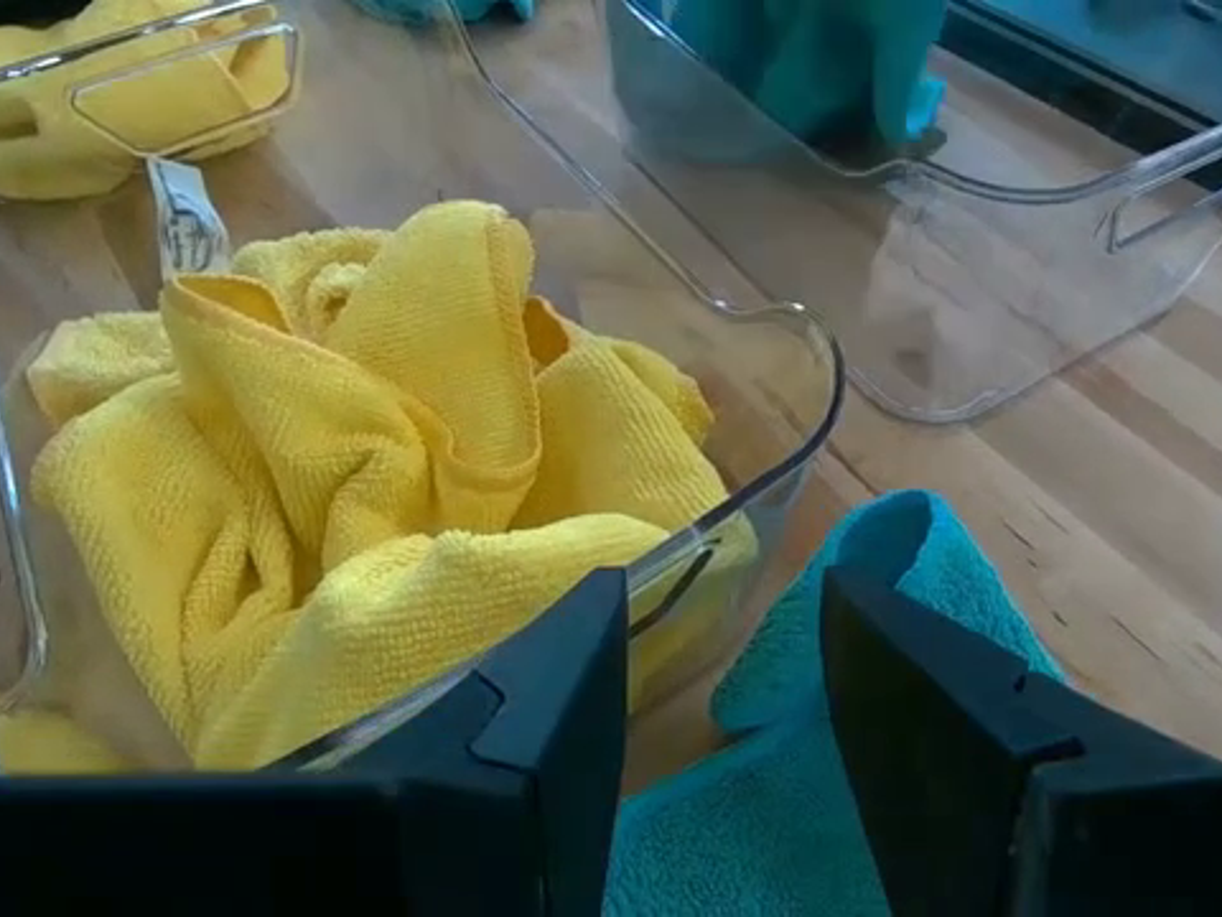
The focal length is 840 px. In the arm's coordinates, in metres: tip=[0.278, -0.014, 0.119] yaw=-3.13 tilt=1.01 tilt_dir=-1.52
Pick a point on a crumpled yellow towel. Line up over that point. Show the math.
Crumpled yellow towel: pixel (390, 459)
Spot straight below the gripper: (733, 842)
Gap right in the image ≈ -0.085 m
Gap up in the image ≈ 0.082 m
Image right, in the arm's axes = (cos(yaw), sin(yaw)) = (cos(-3.13), sin(-3.13)) = (-1.000, -0.012)
Image up, in the arm's axes = (-sin(yaw), cos(yaw)) = (0.012, -1.000)
Move = gap right × image right + gap up × image up = -0.085 × (-1.000, -0.012) + 0.082 × (0.012, -1.000) = (0.086, -0.081) m
Target = tip + move = (0.278, -0.014) + (0.086, -0.081) = (0.364, -0.095) m
Distance to move = √(0.086² + (-0.081)²) = 0.118 m
Lined up already (within 0.02 m)? 0.118 ≥ 0.02, so no
